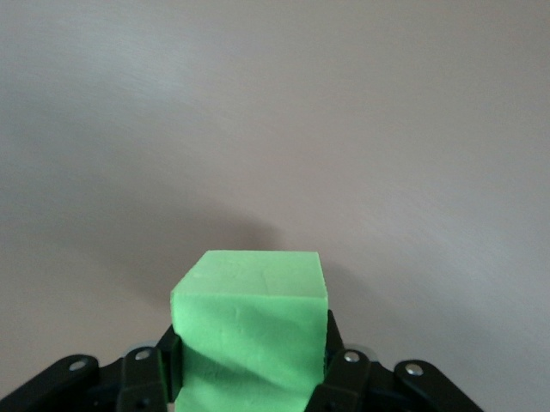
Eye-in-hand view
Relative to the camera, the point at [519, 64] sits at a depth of 20.3cm.
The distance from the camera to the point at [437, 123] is 20.7cm.
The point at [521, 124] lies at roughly 20.6cm from the camera.
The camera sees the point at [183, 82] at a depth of 20.6cm.
